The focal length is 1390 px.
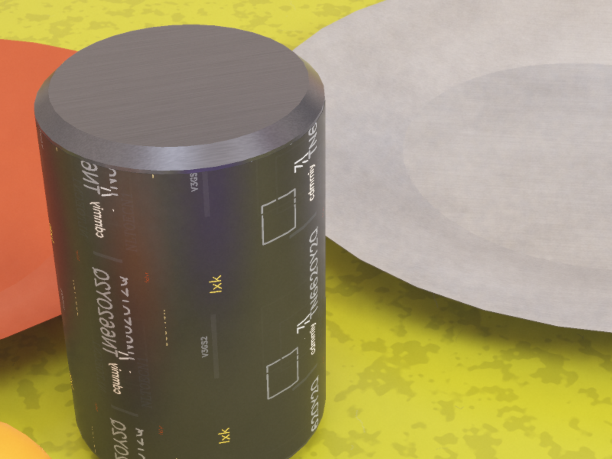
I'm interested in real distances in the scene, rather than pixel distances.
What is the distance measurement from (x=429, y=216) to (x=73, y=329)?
161 millimetres

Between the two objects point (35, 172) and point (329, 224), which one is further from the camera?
point (35, 172)

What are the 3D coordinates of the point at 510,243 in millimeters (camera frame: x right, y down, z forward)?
(70, 5, 477)

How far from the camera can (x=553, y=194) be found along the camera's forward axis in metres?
0.503

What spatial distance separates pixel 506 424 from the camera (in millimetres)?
407

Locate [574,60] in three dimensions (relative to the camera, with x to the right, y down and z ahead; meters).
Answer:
(0.114, -0.072, 0.589)

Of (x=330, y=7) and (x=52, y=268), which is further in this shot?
(x=330, y=7)

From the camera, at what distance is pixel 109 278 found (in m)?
0.346

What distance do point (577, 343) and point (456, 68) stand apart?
178 millimetres

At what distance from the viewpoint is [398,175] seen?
51.2 centimetres

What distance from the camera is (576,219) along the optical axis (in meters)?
0.489

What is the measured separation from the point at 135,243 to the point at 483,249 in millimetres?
167

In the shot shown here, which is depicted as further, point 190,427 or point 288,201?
point 190,427

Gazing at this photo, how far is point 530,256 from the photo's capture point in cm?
47.0

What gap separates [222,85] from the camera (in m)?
0.350

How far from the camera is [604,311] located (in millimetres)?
424

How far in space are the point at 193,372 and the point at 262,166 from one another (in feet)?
0.202
